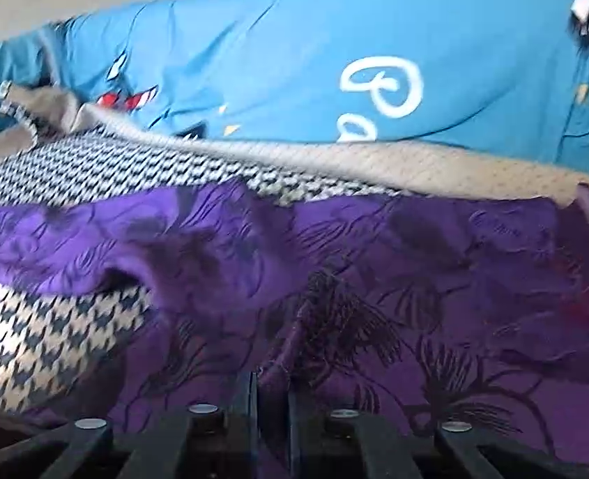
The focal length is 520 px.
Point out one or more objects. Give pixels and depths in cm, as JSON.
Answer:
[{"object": "purple dress", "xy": [473, 339], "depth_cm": 24.4}, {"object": "rolled blue printed quilt", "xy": [403, 74], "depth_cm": 41.2}]

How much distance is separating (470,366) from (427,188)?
0.644ft

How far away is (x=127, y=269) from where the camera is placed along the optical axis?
29.1 cm

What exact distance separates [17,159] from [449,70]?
0.55 meters

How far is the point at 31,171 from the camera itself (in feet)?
1.87

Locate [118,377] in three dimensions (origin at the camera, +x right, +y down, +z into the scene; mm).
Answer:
(-91, 71, 252)

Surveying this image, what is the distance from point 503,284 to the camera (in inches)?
10.30

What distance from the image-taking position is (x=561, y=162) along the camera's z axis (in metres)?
0.35

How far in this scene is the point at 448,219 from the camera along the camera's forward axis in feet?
1.07

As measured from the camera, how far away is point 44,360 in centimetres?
28.7

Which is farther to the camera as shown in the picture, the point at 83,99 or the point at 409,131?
the point at 83,99

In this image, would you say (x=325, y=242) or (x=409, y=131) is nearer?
(x=325, y=242)

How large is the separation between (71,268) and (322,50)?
0.29 meters

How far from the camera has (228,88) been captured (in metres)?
0.53

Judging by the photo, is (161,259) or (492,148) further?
(492,148)

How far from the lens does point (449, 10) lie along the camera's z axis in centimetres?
38.6

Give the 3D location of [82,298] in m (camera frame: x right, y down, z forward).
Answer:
(-0.147, 0.040, 0.339)

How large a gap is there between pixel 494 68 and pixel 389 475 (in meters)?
0.37
